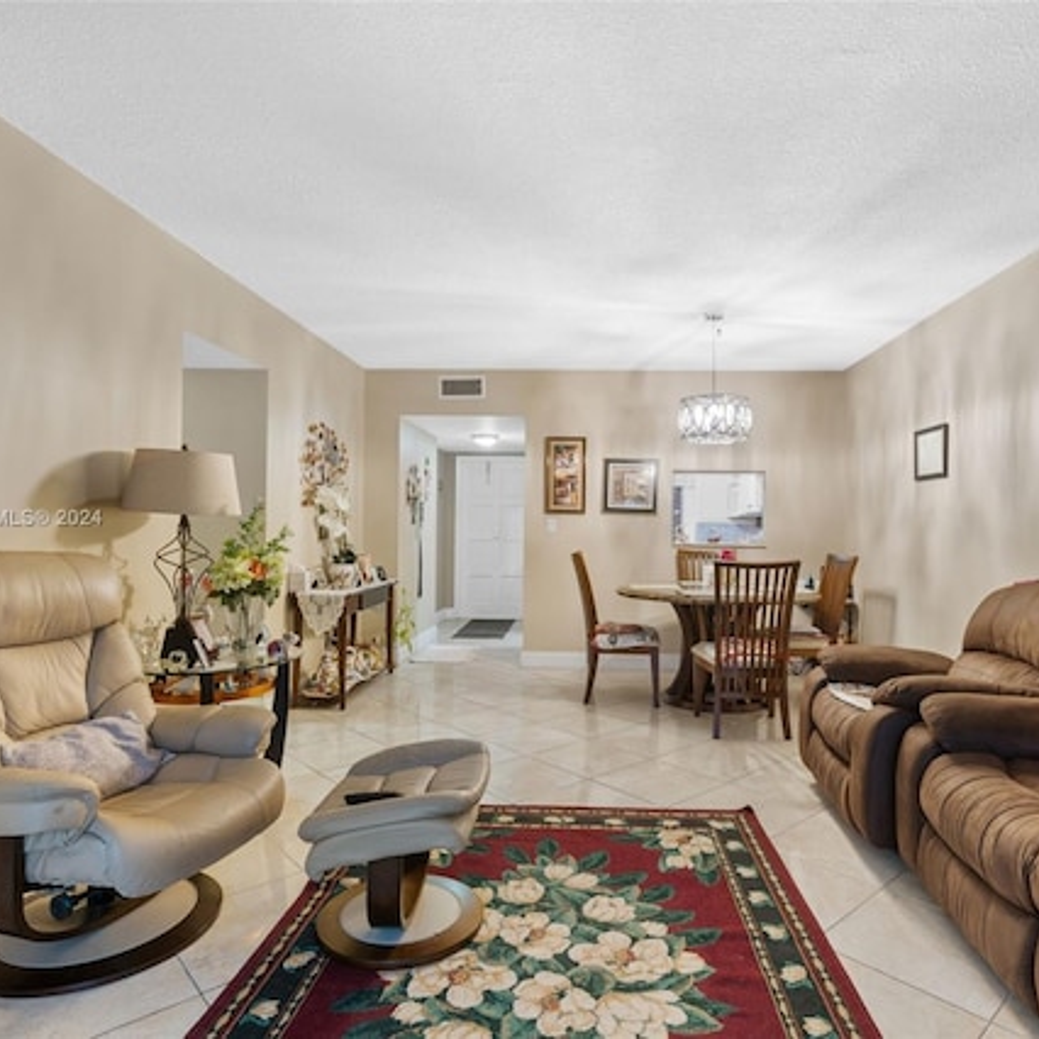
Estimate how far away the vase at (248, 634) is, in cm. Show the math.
Edges: (249, 596), (243, 664)
Real size ≈ 32.4 cm
Size in pixels = √((249 − 243)² + (664 − 596)²) = 68 px
Focal length ≈ 770 px
Distance = focal length × real size / size in pixels = 770 × 32.4 / 68 = 366.9 cm
